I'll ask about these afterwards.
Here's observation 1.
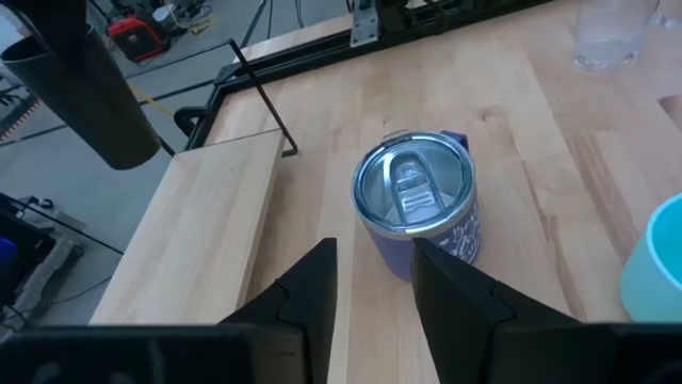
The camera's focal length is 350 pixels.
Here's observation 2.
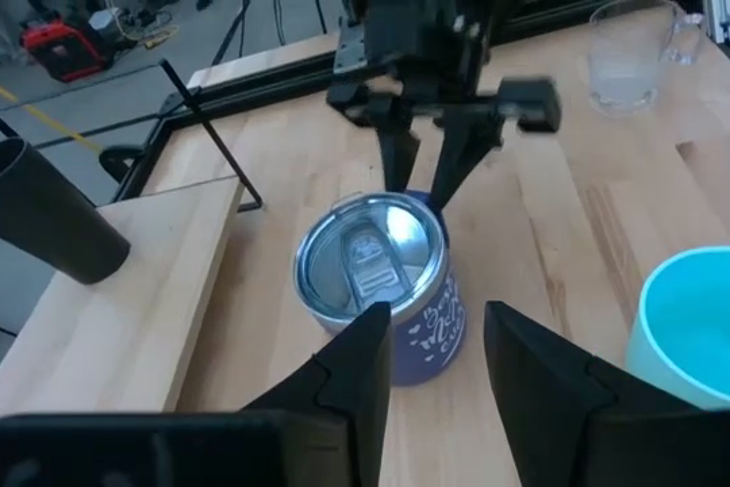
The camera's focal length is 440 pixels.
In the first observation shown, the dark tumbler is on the left.
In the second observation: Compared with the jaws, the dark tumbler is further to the left in the image.
